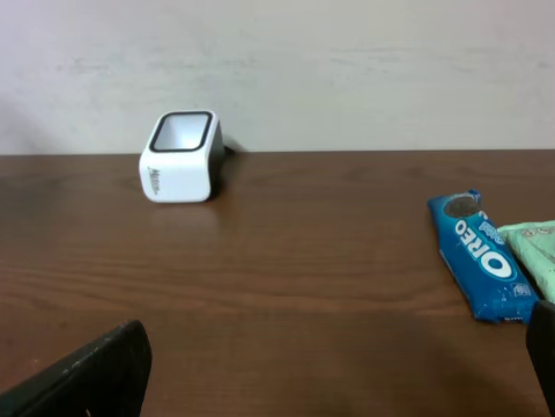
To be level with the blue packet at (478,258), the gripper must still advance 212 millimetres.
To bring the tool in line with the blue packet at (478,258), nudge it right.
